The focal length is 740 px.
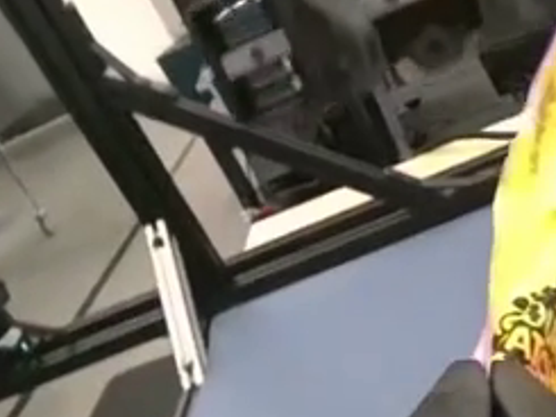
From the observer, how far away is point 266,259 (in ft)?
2.408

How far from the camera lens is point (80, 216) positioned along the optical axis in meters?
4.385

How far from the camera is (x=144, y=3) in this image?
4.948 metres

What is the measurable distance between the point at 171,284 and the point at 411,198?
222 millimetres

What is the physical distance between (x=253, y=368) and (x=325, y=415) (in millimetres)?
112

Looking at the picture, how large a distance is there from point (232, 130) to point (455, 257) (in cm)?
21.2

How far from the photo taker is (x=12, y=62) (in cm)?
519.6

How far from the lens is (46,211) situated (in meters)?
4.802

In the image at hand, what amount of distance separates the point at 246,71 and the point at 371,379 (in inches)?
10.25

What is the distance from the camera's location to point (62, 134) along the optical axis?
5.820 m

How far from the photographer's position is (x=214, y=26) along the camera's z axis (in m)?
0.320

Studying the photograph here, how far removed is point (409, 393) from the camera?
0.464 meters

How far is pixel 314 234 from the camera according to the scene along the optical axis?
71.9 centimetres

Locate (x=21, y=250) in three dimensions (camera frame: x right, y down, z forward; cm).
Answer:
(-135.5, 23.9, 432.6)

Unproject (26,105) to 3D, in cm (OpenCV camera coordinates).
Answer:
(-159.7, -66.0, 526.4)

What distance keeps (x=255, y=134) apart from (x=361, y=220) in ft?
0.448

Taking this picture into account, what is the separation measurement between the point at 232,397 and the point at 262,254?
0.646 feet

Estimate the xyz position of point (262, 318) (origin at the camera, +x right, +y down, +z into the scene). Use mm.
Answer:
(-11, 96, 653)
